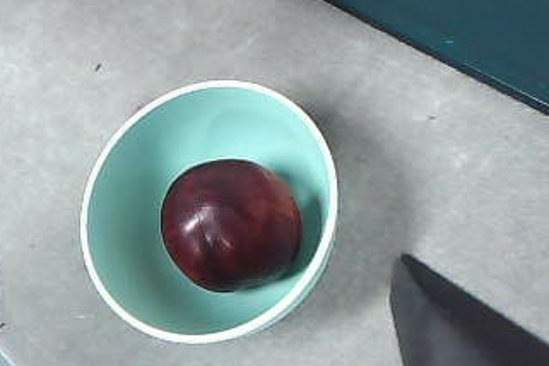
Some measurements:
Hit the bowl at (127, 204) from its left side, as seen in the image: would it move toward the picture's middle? yes
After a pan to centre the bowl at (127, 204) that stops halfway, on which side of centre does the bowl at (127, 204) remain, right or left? left
